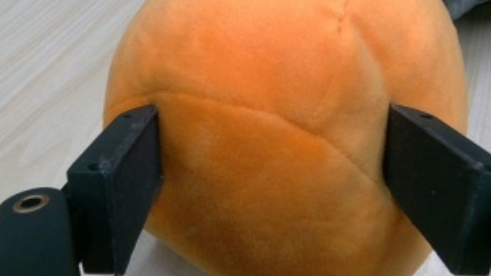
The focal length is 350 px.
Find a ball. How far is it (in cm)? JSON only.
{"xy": [286, 97], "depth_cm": 8.1}
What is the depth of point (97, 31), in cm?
24.2
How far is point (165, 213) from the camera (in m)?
0.10
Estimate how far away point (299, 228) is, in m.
0.09
